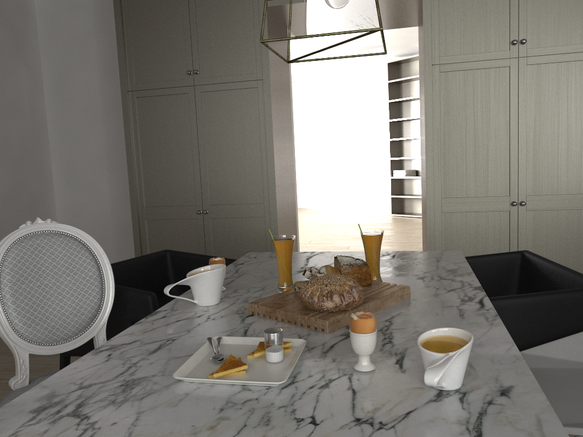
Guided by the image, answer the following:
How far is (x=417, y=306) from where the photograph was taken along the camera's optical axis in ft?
4.21

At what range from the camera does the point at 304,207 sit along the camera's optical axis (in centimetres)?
1014

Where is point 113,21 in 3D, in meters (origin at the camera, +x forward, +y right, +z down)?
(3.95, -1.40, -1.54)

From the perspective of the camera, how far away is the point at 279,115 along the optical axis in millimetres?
3422

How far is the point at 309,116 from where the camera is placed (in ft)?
32.0

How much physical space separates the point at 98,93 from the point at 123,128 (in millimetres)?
348

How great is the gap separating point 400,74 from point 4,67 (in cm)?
584

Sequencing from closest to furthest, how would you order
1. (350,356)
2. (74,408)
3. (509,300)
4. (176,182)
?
(74,408), (350,356), (509,300), (176,182)

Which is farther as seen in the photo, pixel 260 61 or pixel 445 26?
pixel 260 61

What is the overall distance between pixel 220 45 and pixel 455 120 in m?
1.55

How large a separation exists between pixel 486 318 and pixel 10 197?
12.1ft

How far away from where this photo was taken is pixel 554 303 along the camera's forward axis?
1.35 meters

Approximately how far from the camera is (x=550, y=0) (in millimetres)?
2826

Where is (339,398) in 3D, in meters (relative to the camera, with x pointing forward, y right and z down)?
(0.81, 0.08, 0.29)

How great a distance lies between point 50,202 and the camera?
4209mm

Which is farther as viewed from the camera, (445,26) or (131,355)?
(445,26)

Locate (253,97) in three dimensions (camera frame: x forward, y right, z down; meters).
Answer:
(3.26, -0.24, -0.78)

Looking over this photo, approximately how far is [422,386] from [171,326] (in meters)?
0.63

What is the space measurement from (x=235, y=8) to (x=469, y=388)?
9.72ft

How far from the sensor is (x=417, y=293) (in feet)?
4.61

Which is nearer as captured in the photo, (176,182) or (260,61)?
(260,61)

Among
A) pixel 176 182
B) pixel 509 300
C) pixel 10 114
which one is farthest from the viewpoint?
pixel 10 114

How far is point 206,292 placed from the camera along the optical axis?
1362 mm
